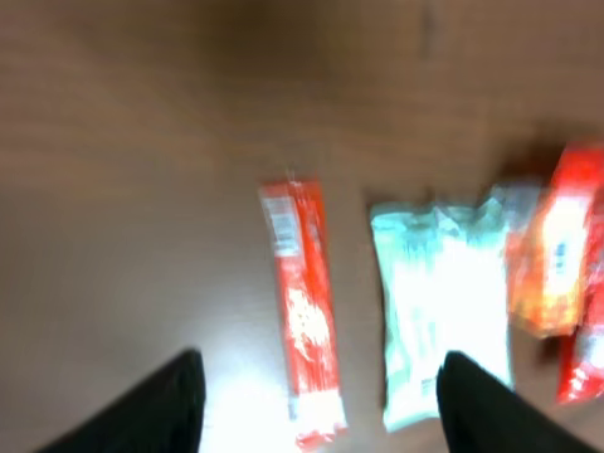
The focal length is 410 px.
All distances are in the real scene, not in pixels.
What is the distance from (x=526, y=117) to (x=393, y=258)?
13.5 cm

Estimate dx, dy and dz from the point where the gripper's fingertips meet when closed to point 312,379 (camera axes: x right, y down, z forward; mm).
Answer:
(4, 61, 158)

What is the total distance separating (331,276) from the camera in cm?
25.1

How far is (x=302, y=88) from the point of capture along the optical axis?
23.8cm

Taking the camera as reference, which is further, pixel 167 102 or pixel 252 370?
pixel 252 370

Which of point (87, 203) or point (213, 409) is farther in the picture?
point (213, 409)

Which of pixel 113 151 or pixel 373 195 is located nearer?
pixel 113 151

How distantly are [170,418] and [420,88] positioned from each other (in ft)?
0.758

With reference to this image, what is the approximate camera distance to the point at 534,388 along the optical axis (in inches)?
11.13

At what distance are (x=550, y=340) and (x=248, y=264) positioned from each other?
0.718 ft

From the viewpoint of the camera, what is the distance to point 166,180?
23.1 centimetres

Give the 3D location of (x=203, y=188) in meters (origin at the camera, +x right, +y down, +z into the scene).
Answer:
(-0.056, -0.022, 0.235)

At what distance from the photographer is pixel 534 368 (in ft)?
0.923

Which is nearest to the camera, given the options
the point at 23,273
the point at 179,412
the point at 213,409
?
the point at 179,412

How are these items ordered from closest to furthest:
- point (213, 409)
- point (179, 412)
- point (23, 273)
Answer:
point (179, 412), point (23, 273), point (213, 409)

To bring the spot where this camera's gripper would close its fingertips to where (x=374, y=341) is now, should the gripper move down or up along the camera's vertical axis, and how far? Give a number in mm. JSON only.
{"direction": "down", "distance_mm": 40}

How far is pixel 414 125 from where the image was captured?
0.823ft

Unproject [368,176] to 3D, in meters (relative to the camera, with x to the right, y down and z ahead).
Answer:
(0.040, -0.030, 0.249)

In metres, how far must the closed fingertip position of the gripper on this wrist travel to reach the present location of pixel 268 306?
0.154

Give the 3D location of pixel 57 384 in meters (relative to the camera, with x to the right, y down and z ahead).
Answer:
(-0.137, 0.089, 0.233)

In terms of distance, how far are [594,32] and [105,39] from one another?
1.006ft

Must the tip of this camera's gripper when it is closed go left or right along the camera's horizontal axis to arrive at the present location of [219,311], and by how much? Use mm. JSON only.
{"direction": "left", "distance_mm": 51}

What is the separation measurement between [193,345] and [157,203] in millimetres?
85

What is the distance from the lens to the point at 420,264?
0.764 feet

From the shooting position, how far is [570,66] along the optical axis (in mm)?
265

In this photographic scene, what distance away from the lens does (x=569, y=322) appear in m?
0.226

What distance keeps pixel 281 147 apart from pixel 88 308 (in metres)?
0.141
